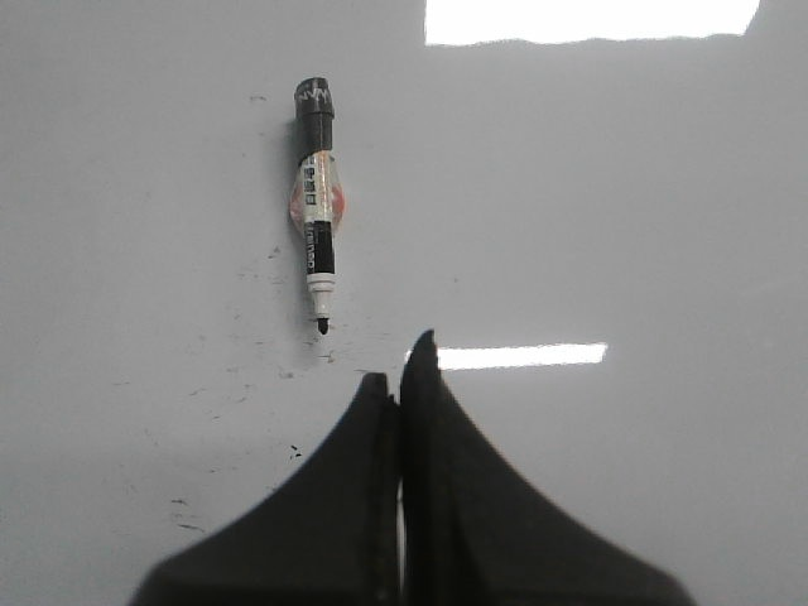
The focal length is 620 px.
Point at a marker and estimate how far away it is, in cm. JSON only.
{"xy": [317, 210], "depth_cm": 32.3}
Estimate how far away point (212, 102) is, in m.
0.357
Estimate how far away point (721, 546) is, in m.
0.324
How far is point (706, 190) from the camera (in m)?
0.366
